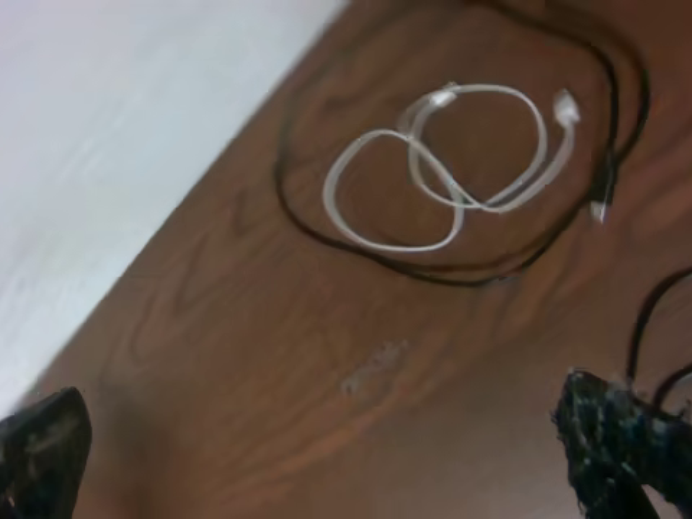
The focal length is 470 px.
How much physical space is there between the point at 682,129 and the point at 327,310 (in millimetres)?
316

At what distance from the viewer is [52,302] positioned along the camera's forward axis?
0.598m

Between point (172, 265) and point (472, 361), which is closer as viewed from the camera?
point (472, 361)

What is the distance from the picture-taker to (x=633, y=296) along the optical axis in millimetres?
346

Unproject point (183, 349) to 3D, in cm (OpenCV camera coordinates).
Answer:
(-20.1, 11.1, 56.5)

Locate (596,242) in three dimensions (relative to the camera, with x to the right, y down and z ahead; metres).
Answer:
(0.184, -0.012, 0.360)

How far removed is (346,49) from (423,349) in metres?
0.310

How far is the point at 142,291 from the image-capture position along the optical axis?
0.613m

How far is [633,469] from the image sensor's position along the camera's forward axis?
0.071 m

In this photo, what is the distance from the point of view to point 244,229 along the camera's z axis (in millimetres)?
530

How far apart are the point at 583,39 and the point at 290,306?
34.7 cm

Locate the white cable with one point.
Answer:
(451,166)

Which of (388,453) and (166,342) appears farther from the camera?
(166,342)

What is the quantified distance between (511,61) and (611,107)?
0.089m

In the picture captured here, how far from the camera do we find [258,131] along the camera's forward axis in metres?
0.532

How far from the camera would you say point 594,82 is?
36.9 cm

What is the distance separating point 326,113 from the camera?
489mm

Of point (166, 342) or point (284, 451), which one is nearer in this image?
point (284, 451)
